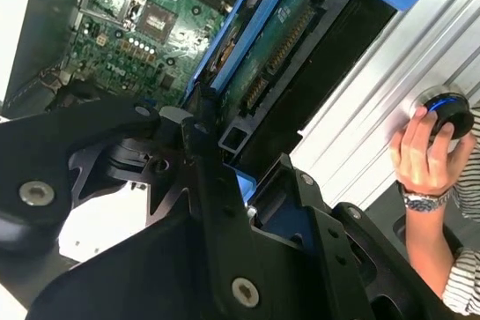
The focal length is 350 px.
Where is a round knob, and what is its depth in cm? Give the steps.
Pixel: (447, 101)
Endpoints: (434, 86), (459, 138)
Span in pixels = √((459 − 434)² + (138 − 86)²) = 58 px
Physical span ≈ 7.8 cm
Depth = focal length × physical span / span in pixels = 350 × 7.8 / 58 = 47.1 cm
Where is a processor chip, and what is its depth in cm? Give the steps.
Pixel: (158, 20)
Endpoints: (141, 15), (171, 30)
Span in pixels = √((171 − 141)² + (30 − 15)²) = 34 px
Physical span ≈ 4.1 cm
Depth = focal length × physical span / span in pixels = 350 × 4.1 / 34 = 42.2 cm
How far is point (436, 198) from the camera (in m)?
0.537
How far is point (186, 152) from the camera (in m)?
0.103
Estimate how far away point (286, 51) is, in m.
0.123
